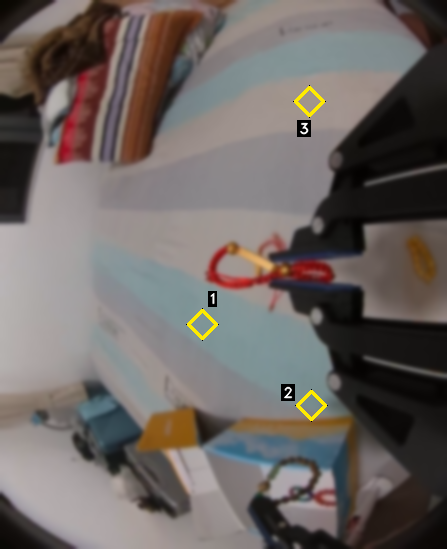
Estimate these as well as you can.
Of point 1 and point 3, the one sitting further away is point 1.
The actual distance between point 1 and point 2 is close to 27.5cm.
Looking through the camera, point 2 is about 26.7cm away.
